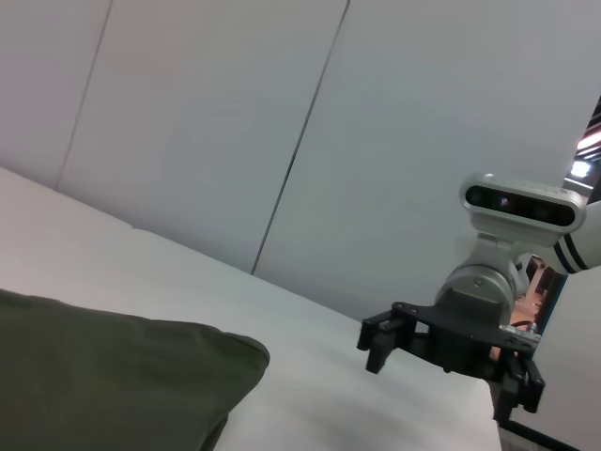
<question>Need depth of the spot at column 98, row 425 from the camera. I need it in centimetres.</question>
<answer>37.4 cm</answer>
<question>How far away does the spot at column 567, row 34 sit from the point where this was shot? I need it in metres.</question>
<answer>0.795 m</answer>
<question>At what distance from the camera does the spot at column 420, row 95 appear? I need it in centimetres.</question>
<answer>84.8 cm</answer>
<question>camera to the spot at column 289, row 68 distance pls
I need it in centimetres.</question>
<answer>89.1 cm</answer>
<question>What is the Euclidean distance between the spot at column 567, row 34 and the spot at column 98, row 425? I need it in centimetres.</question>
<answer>76.6 cm</answer>
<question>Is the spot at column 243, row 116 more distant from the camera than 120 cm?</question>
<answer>no</answer>
